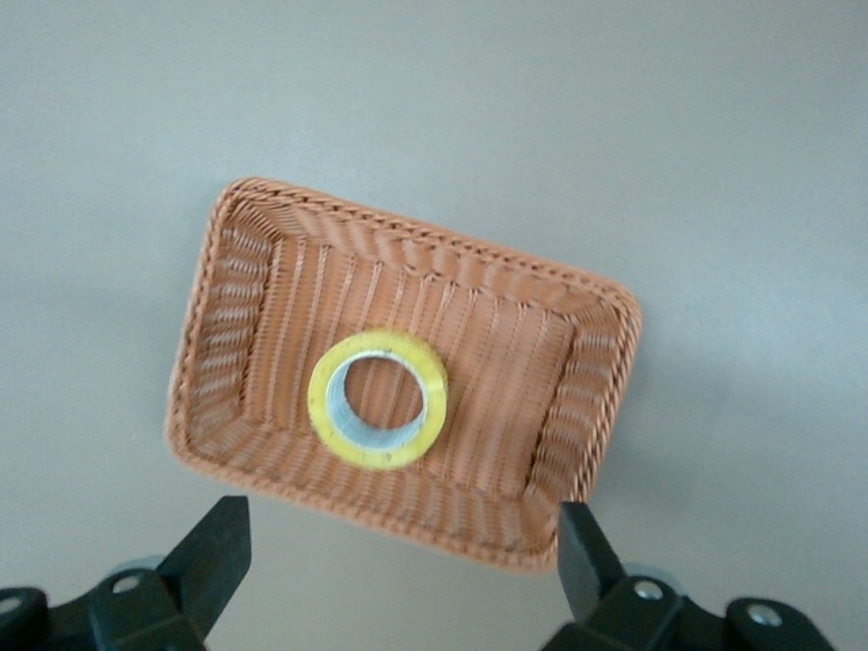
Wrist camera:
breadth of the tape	11.1 centimeters
